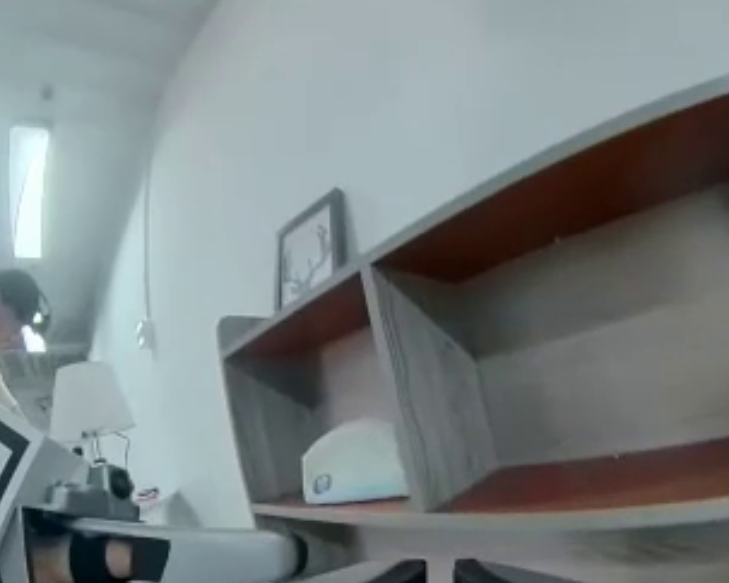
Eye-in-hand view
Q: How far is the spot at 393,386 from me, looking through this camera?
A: The depth is 278 millimetres.
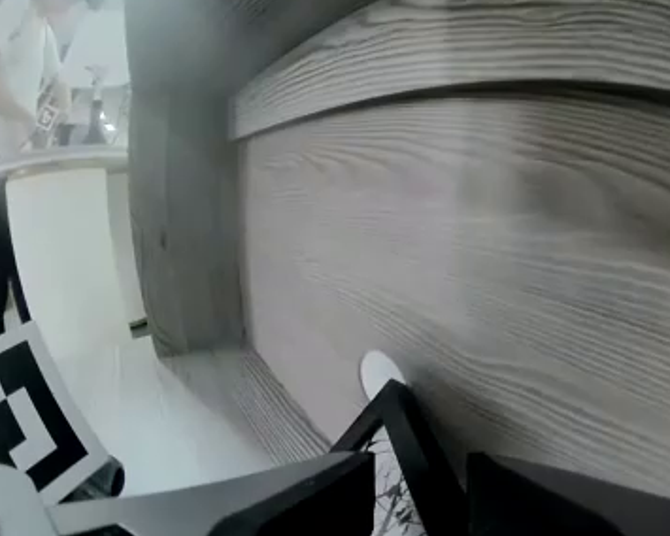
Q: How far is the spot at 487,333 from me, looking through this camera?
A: The depth is 107 millimetres.
